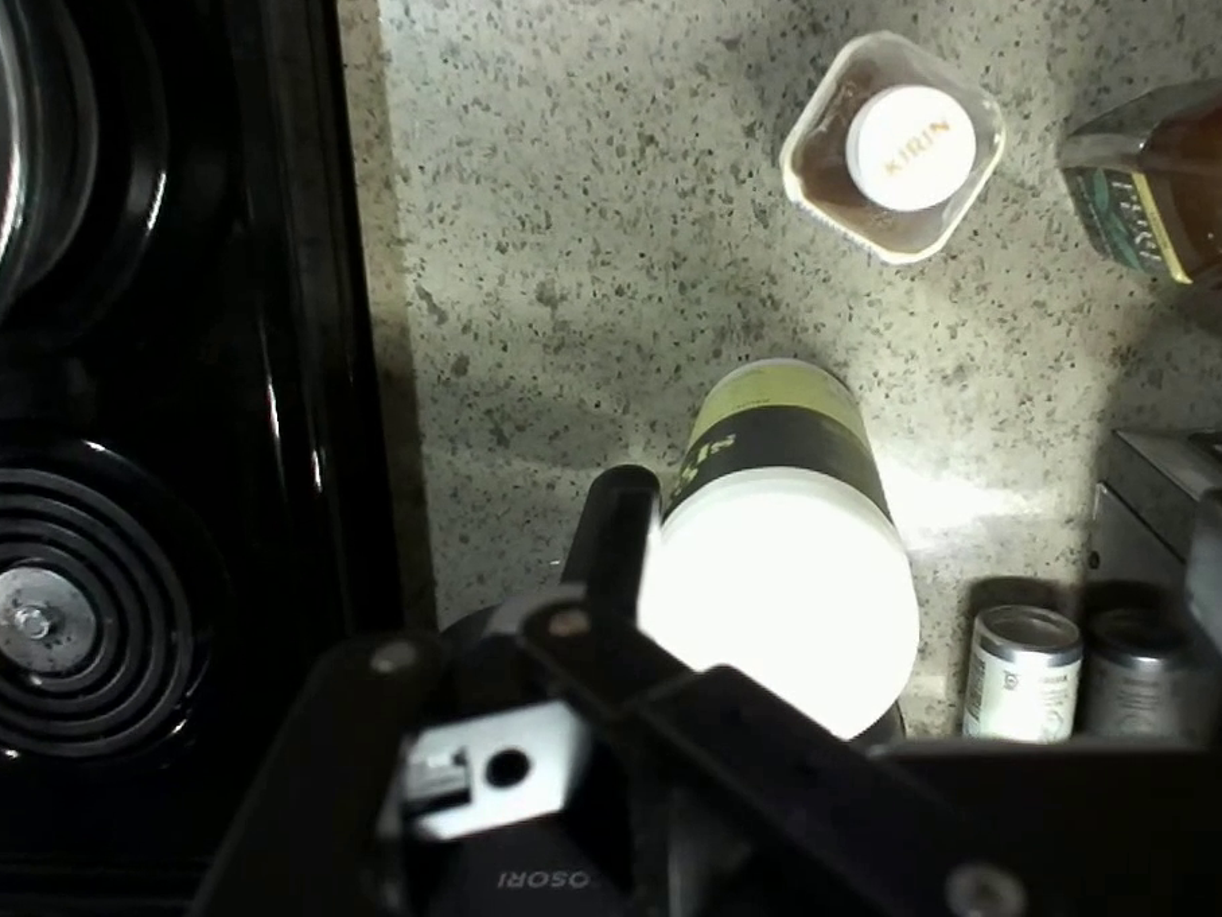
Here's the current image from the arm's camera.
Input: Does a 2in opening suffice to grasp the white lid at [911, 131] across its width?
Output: yep
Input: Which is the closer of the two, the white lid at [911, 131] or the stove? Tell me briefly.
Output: The white lid is nearer.
